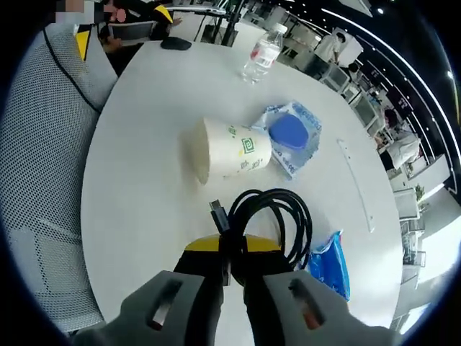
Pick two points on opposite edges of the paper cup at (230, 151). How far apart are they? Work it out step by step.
Actual size ~ 5.6 cm
Opposite edges: (223, 123), (237, 174)
Size in pixels = sqrt((237 - 223)**2 + (174 - 123)**2) = 53 px
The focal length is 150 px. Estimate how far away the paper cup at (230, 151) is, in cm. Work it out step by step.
Distance from the camera = focal length * actual size / size in pixels = 150 * 5.6 / 53 = 15.8 cm
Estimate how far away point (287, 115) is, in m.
0.30
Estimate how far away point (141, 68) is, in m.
0.24
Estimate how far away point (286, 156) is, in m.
0.23
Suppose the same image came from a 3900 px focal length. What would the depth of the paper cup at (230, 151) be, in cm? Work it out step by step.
Distance from the camera = focal length * actual size / size in pixels = 3900 * 5.6 / 53 = 412.1 cm
